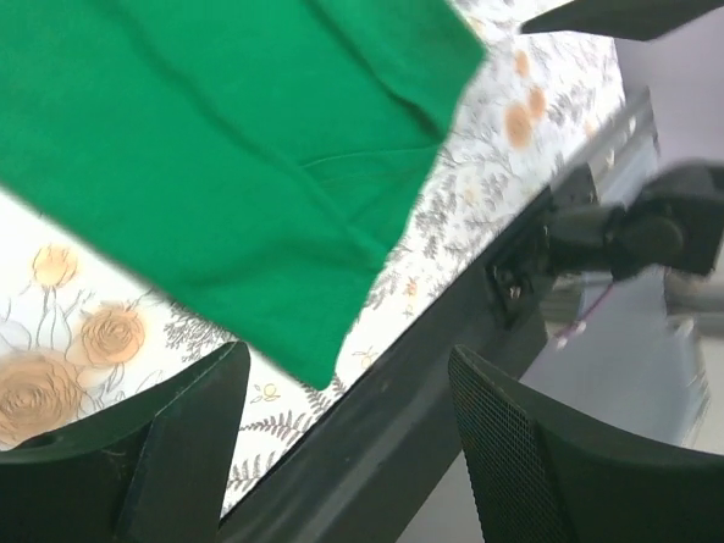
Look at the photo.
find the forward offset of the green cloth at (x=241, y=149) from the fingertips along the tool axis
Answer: around 5.5 inches
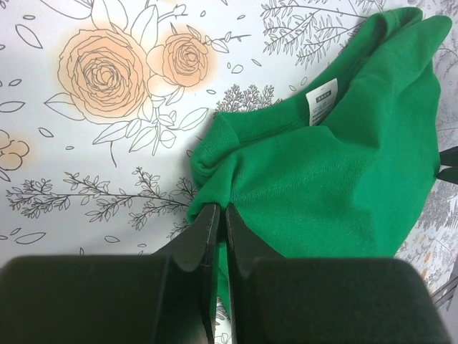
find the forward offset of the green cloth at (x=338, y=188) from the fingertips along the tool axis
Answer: around 1.3 inches
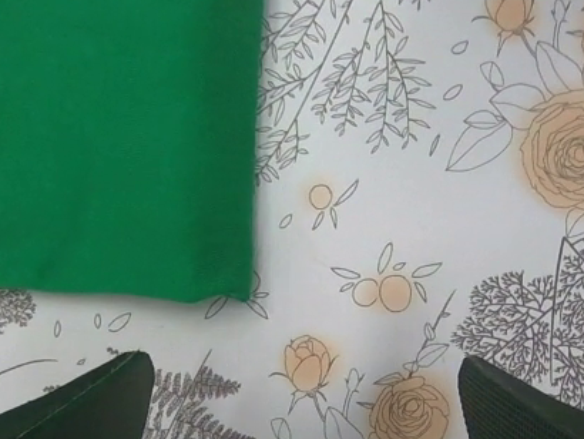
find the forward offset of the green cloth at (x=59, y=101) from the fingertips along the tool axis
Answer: around 3.2 inches
